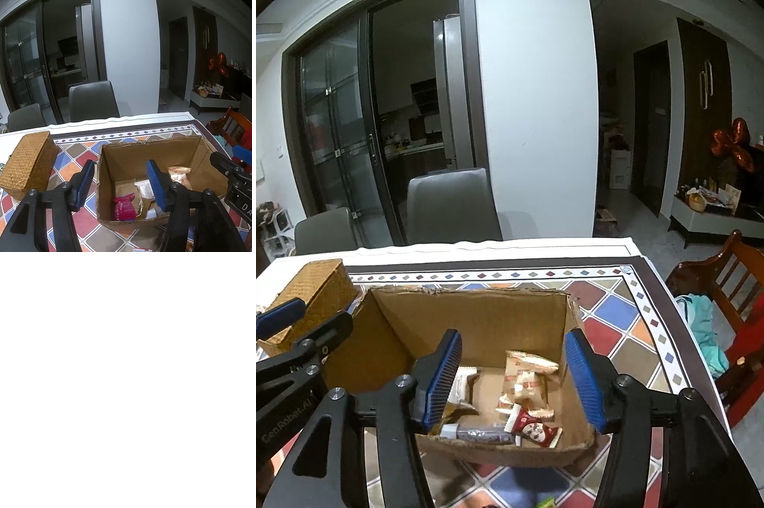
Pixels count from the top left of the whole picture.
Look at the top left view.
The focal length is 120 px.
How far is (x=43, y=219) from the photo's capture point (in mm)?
47

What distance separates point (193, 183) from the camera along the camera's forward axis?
263mm

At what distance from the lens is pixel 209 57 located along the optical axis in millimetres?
1701

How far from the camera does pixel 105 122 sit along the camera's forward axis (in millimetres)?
579

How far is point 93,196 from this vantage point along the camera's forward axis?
27.6 centimetres

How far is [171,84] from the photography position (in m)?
3.151

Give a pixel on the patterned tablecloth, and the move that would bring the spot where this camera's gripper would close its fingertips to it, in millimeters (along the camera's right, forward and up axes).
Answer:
(75, 160), offset (-173, 254, -81)

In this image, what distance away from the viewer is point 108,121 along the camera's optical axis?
0.589 meters

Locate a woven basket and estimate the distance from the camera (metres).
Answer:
(28, 164), 0.246 metres

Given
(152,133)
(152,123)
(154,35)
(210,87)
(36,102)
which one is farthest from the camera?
(210,87)

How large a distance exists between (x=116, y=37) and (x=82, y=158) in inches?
45.70

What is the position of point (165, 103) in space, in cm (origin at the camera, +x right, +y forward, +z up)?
(66.6, 191.5, 37.7)

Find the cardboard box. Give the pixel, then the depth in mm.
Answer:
(160, 154), 256 mm

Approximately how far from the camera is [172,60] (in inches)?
110.80

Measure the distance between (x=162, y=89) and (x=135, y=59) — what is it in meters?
2.474

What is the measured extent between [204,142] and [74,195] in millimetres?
268

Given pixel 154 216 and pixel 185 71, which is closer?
pixel 154 216

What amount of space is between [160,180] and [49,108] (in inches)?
69.01

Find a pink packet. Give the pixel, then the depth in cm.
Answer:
[124, 206], 21.8 cm

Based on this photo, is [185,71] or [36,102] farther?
[185,71]

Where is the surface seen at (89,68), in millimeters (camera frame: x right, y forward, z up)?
(-427, 1277, 700)
